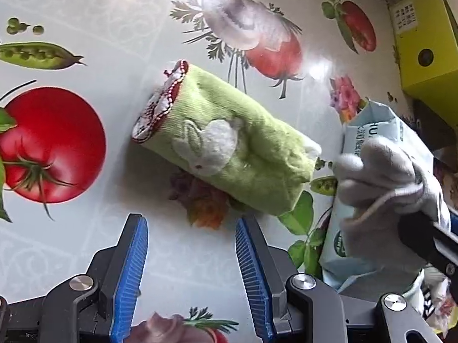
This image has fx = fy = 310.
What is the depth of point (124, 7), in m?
0.198
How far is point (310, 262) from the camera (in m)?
0.228
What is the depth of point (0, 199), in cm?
15.1
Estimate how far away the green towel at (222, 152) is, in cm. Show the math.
Real size ≈ 5.5 cm
Endpoints: (206, 181), (253, 99)
Size in the image = √((253 - 206)² + (181 - 99)²) = 95 px
Depth = focal length × real size / size in the image = 310 × 5.5 / 95 = 17.9 cm
